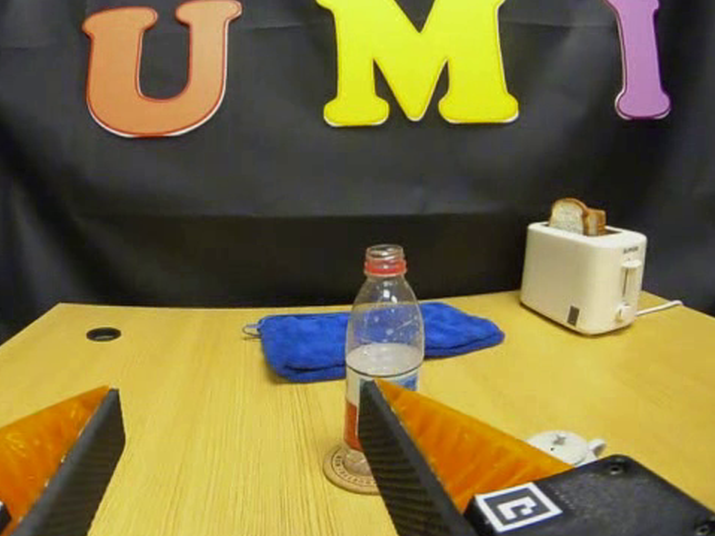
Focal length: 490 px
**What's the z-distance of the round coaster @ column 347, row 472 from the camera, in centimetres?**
36.9 centimetres

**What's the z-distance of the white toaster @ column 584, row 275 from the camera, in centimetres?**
65.8 centimetres

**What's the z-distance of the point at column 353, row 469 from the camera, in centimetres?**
37.1 centimetres

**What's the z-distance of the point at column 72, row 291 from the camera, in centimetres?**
77.1 centimetres

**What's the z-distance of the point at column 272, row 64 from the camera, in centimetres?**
71.3 centimetres

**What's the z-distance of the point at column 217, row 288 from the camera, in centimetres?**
78.9 centimetres

